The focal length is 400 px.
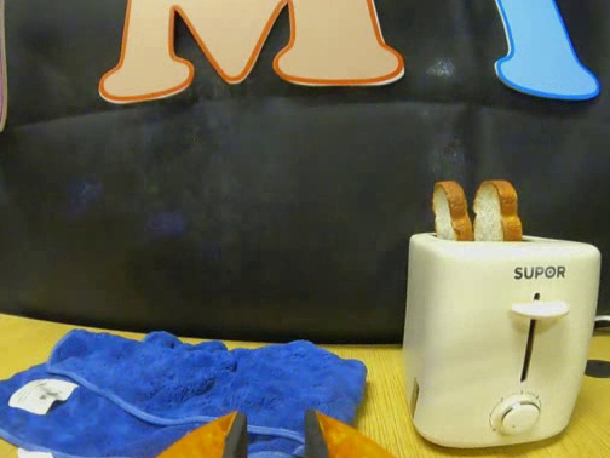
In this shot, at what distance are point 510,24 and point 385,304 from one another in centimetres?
47.0

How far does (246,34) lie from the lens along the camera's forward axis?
0.423 meters

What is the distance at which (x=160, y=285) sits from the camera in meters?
0.498

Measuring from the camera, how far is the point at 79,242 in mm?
488

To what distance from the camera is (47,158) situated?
463 millimetres

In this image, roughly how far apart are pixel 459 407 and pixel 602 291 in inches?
14.80

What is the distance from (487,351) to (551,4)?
1.841 feet

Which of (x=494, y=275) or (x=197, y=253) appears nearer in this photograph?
(x=494, y=275)

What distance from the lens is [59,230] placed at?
19.11 inches

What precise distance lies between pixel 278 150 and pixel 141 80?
212 mm

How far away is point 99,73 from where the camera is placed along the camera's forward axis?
0.438 metres

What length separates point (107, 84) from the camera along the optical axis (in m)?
0.438

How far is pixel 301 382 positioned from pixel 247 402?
5.1 cm

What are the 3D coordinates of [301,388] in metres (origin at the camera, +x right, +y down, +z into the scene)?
(-0.001, 0.142, 0.282)

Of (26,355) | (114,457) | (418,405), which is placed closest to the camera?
(114,457)

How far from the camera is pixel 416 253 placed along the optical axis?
1.140ft

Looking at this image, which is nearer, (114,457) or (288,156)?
(114,457)

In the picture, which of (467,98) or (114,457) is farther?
(467,98)

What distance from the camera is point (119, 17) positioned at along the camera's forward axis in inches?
16.72

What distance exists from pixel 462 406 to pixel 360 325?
0.266 meters

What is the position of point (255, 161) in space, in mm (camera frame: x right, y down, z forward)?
(-58, -92, 455)

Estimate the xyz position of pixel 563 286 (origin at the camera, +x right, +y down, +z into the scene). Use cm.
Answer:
(16.6, 3.8, 20.6)

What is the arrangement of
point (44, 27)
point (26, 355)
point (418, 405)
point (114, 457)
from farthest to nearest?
point (44, 27) > point (26, 355) > point (418, 405) > point (114, 457)
